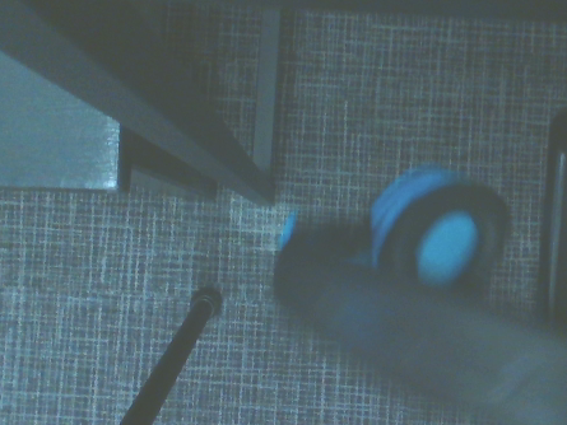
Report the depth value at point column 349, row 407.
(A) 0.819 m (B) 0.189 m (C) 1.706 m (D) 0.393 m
(A)

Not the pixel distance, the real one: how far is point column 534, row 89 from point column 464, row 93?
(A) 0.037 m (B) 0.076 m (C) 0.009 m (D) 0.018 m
(B)

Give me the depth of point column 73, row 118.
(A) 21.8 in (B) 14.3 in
(B)

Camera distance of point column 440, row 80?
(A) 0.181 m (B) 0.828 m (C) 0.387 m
(B)

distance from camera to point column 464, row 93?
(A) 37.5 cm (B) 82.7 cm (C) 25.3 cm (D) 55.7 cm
(B)

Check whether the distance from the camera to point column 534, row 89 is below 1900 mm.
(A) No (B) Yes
(B)

